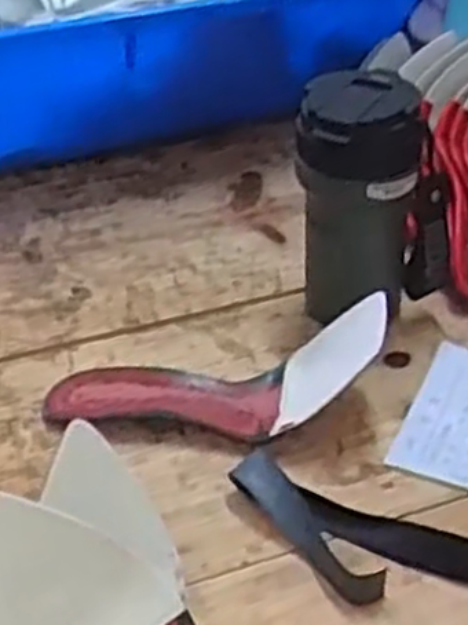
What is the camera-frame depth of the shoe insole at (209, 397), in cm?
71.4
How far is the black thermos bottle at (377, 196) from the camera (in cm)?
76.2
